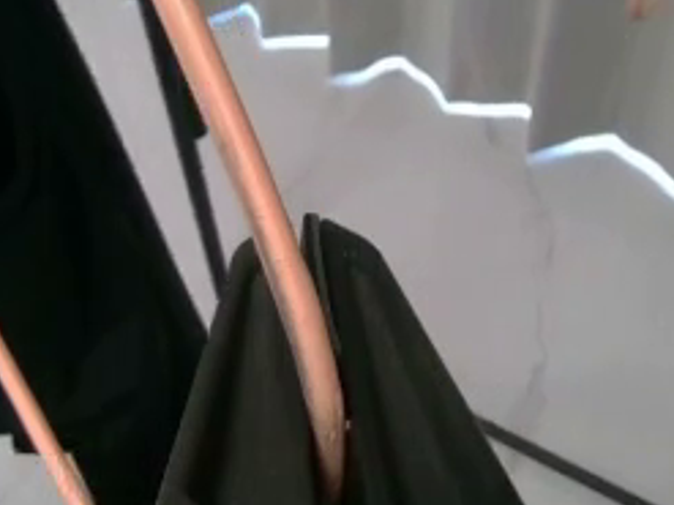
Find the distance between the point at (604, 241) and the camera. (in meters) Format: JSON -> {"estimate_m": 1.44}
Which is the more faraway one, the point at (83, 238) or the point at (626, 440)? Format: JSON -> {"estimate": "point at (626, 440)"}
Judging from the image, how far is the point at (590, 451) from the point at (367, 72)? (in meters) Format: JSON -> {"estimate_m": 0.83}
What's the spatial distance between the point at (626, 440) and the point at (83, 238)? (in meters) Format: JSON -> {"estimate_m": 0.97}
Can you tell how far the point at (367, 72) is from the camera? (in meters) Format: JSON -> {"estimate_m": 1.71}
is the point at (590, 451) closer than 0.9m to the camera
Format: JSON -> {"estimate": false}
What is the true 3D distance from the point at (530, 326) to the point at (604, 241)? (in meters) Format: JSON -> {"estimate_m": 0.20}
